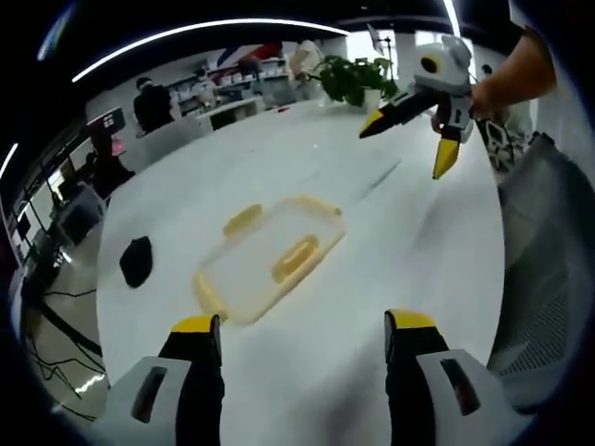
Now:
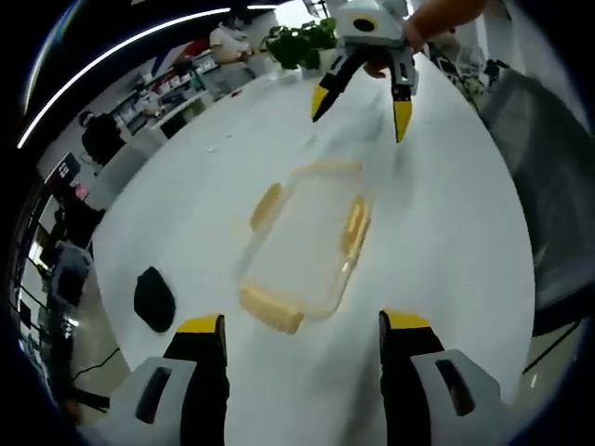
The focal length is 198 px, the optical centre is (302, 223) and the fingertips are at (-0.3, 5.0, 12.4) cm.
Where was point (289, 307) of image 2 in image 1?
[219, 303]
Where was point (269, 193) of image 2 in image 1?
[247, 211]
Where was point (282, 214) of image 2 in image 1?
[256, 232]
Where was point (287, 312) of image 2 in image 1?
[216, 306]
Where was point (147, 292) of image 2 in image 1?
[134, 254]
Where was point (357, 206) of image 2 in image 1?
[305, 244]
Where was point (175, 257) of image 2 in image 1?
[167, 236]
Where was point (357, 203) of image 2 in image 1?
[307, 242]
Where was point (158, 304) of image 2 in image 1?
[139, 265]
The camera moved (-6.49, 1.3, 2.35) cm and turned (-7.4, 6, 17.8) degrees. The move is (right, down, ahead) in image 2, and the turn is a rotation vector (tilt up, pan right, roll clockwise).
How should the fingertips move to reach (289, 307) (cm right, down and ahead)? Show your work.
Match in image 1: (219, 303)
Lens distortion: too large to triangulate
Depth ≈ 14.9 cm
Right of the camera ≈ -1.1 cm
Down from the camera ≈ 6.7 cm
Offset = (right, down, depth) − fingertips = (-1.1, 6.7, 14.9) − (-0.3, 5.0, 12.4) = (-0.8, 1.7, 2.5) cm
Between the fingers? no
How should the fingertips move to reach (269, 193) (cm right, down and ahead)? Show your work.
Match in image 1: (247, 211)
Lens distortion: small
Without the rotation = (247, 211) rotated by (7.4, -6, -17.8) degrees = (218, 206)
Shift in x = 218 − 269 = -51 px
Pixels from centre = 218 − 302 = -84 px
Depth = (focal length × move right − pixels from centre × move ahead) / shift = (198 × (-6.49) − (-84) × 2.35) / (-51) = (-1285.02 − (-197.4)) / (-51) = -1087.62 / (-51) = 21.3 cm
Right of the camera = (x − centre x) × depth / focal length = (269 − 302) × 21.3 / 198 = -3.5 cm
Down from the camera = (y − centre y) × depth / focal length = (193 − 223) × 21.3 / 198 = -3.2 cm
Offset = (right, down, depth) − fingertips = (-3.5, -3.2, 21.3) − (-0.3, 5.0, 12.4) = (-3.2, -8.2, 8.9) cm
Between the fingers? no
